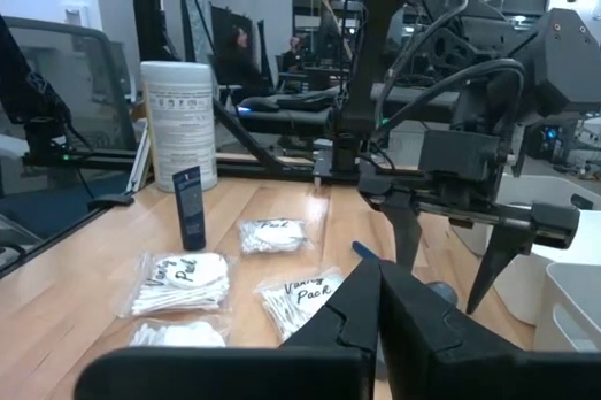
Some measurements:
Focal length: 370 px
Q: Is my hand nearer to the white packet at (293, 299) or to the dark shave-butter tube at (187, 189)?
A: the white packet
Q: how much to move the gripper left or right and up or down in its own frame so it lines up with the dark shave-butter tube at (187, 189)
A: 201 mm to the left and 76 mm down
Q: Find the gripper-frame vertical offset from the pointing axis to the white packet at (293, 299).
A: 149 mm down
